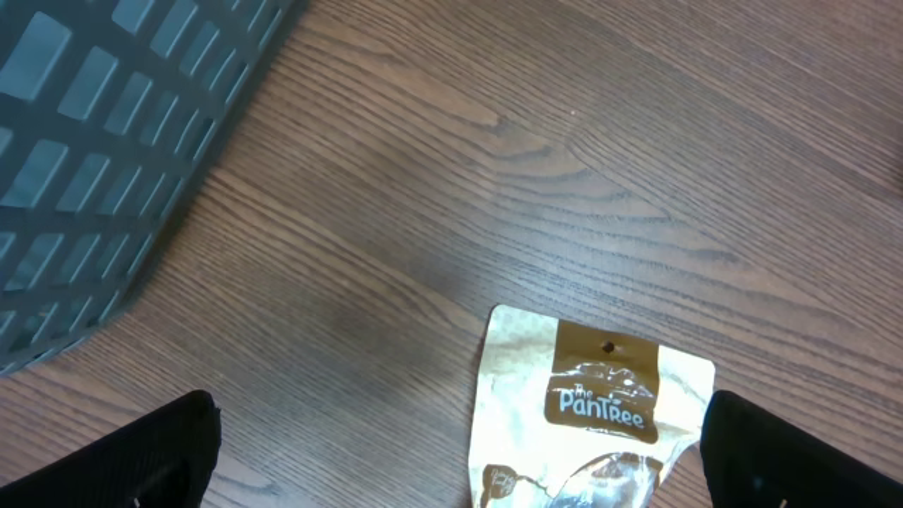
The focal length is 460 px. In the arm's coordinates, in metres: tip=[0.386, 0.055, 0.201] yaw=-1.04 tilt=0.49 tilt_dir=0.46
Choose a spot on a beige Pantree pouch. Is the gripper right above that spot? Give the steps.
Beige Pantree pouch: pixel (594, 397)
Going straight down, the gripper lands at: (437, 316)
Error right in the image ≈ 0.097 m
Error up in the image ≈ -0.046 m
Image right, in the arm's axes = (cos(yaw), sin(yaw)) = (cos(-1.04), sin(-1.04)) = (0.506, -0.862)
Image up, in the arm's axes = (-sin(yaw), cos(yaw)) = (0.862, 0.506)
Move = error right × image right + error up × image up = 0.097 × (0.506, -0.862) + (-0.046) × (0.862, 0.506) = (0.009, -0.107) m
Target = tip + move = (0.386, 0.055) + (0.009, -0.107) = (0.395, -0.052) m
Distance to move = √(0.009² + (-0.107)²) = 0.107 m
Lined up (within 0.02 m)? 0.107 ≥ 0.02, so no
